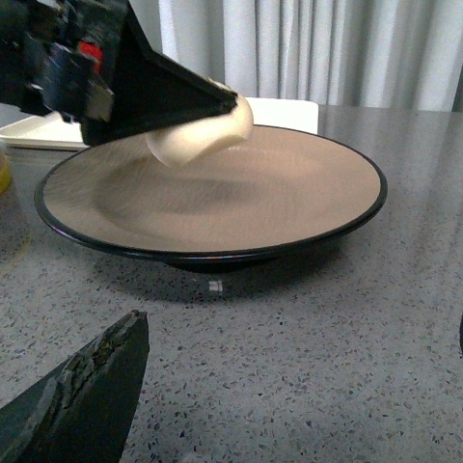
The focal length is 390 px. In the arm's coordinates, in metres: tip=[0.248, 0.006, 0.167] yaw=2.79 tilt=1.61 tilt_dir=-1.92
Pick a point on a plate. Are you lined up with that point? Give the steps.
Plate: at (282, 192)
Going straight down, the gripper lands: below the picture
Error right in the picture ≈ 0.003 m
Error up in the picture ≈ 0.198 m
Picture right, in the arm's axes = (cos(yaw), sin(yaw)) = (cos(2.79), sin(2.79)) = (-0.939, 0.344)
Picture up, in the arm's axes = (-sin(yaw), cos(yaw)) = (-0.344, -0.939)
Move = error right * picture right + error up * picture up = 0.003 * (-0.939, 0.344) + 0.198 * (-0.344, -0.939) = (-0.071, -0.185) m
New position = tip + move = (0.248, 0.006) + (-0.071, -0.185) = (0.177, -0.179) m
Distance to move = sqrt((-0.071)^2 + (-0.185)^2) = 0.198 m
Lined up (within 0.02 m)? 0.198 >= 0.02, so no
